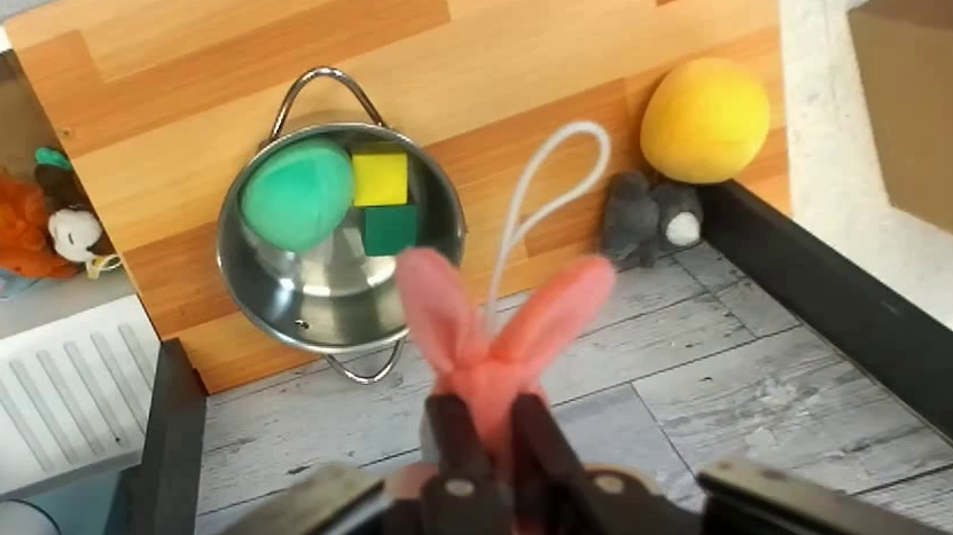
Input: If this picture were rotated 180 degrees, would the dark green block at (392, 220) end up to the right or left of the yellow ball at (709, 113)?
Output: Right.
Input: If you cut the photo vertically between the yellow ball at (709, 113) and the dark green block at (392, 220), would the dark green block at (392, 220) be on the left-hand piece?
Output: Yes.
